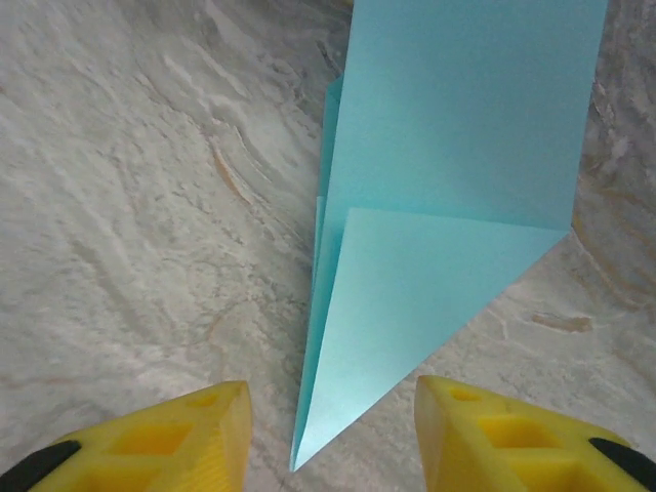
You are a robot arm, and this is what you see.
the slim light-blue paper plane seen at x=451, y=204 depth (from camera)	5.4 inches
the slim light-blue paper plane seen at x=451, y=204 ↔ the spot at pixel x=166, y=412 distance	4.2 inches
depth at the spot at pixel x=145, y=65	5.7 inches
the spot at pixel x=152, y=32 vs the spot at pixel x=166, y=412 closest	the spot at pixel x=166, y=412
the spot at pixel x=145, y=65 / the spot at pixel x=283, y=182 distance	2.6 inches
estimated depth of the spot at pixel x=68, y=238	5.5 inches
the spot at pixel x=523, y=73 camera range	5.6 inches
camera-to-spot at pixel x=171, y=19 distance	5.7 inches
